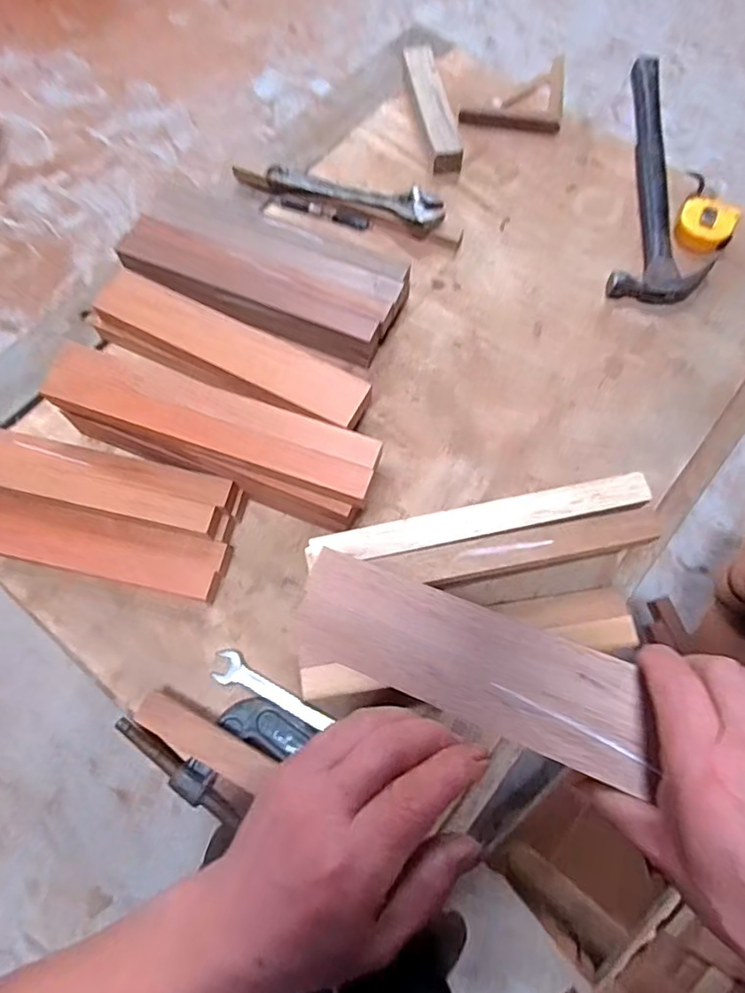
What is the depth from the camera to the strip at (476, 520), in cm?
55.3
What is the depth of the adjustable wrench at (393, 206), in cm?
76.5
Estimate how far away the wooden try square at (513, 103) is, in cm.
85.5
